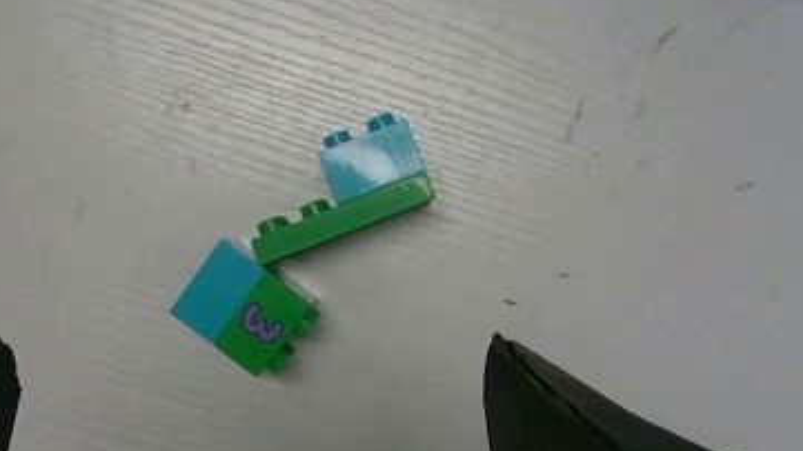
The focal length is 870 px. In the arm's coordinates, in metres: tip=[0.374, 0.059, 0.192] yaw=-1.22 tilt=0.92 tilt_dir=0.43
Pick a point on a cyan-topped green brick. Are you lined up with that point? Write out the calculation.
Cyan-topped green brick: pixel (248, 312)
Spot straight below the gripper: (314, 322)
Offset right in the picture ≈ -0.021 m
Offset up in the picture ≈ 0.003 m
Picture right, in the arm's axes = (cos(yaw), sin(yaw)) = (cos(-1.22), sin(-1.22)) = (0.344, -0.939)
Picture up, in the arm's axes = (-sin(yaw), cos(yaw)) = (0.939, 0.344)
Move = offset right × picture right + offset up × picture up = -0.021 × (0.344, -0.939) + 0.003 × (0.939, 0.344) = (-0.004, 0.021) m
New position = tip + move = (0.374, 0.059) + (-0.004, 0.021) = (0.370, 0.080) m
Length of the move = √((-0.004)² + 0.021²) = 0.021 m
Lined up (within 0.02 m)? 0.021 ≥ 0.02, so no
